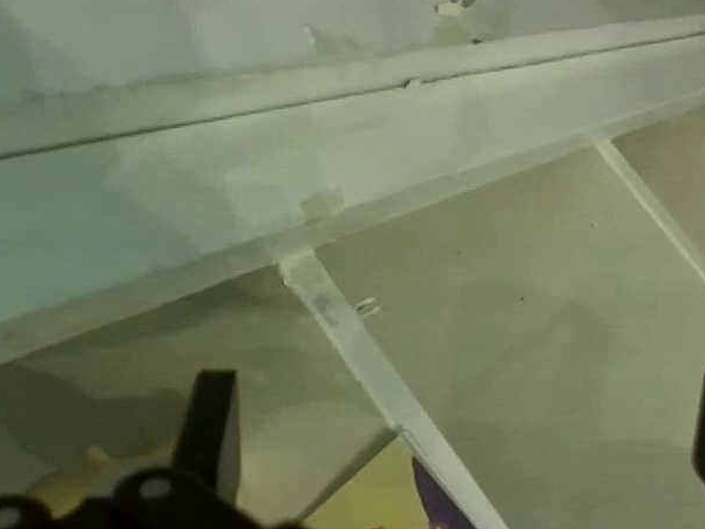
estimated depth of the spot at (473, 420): 60 centimetres
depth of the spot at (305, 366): 31 centimetres
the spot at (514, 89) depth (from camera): 43 centimetres
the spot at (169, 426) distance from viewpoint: 36 centimetres
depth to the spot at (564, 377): 56 centimetres
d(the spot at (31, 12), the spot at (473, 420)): 44 centimetres
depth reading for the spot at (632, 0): 55 centimetres
